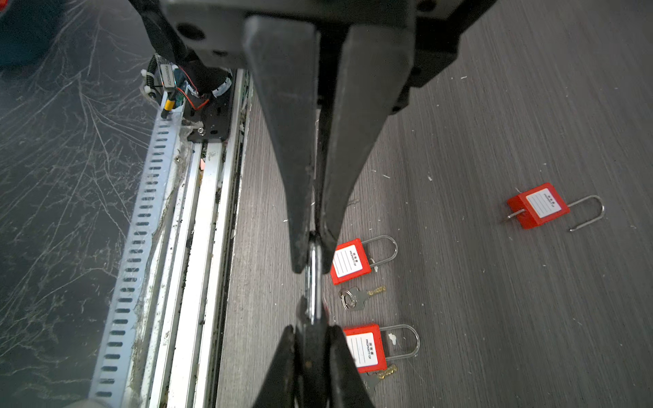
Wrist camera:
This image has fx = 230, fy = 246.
Would a sideways shift to the camera's left take the gripper toward or away from the key at pixel (357, 295)? -> Away from.
If I draw an arrow from the gripper to the padlock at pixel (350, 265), does it point right or left? -> Right.
